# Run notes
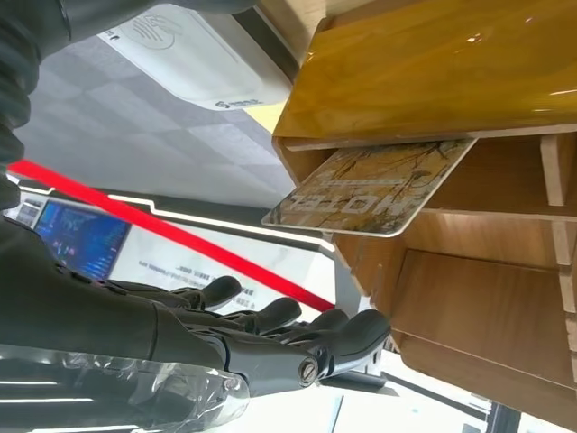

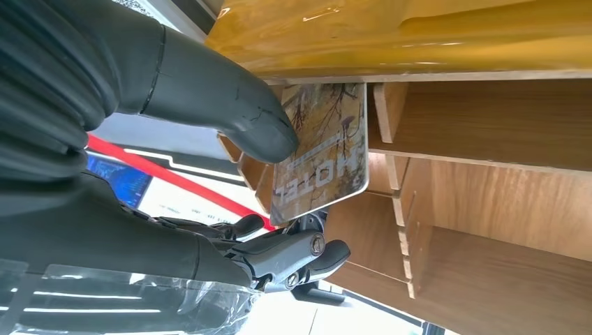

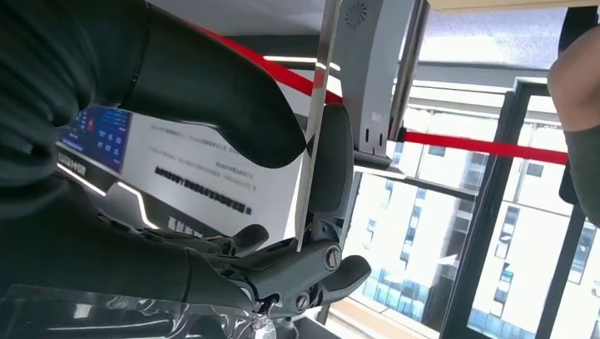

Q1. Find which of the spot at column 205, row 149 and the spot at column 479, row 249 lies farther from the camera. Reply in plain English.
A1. Probably the spot at column 205, row 149.

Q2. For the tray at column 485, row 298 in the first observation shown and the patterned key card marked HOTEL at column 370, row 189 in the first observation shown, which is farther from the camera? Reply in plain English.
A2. The tray is further.

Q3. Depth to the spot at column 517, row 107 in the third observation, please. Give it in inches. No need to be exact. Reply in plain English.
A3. 117 inches from the camera.

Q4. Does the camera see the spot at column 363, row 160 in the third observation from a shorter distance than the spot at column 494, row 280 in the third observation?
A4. yes

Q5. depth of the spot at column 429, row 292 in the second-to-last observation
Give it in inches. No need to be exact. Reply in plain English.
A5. It's about 9 inches away.

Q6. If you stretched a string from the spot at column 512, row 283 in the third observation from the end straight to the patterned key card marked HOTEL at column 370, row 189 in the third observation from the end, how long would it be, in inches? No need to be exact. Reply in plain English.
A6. About 5 inches.

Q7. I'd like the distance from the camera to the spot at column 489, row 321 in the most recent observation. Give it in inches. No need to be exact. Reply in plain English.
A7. 119 inches from the camera.

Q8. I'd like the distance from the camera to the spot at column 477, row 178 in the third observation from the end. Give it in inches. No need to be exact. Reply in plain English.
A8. Its depth is about 5 inches.

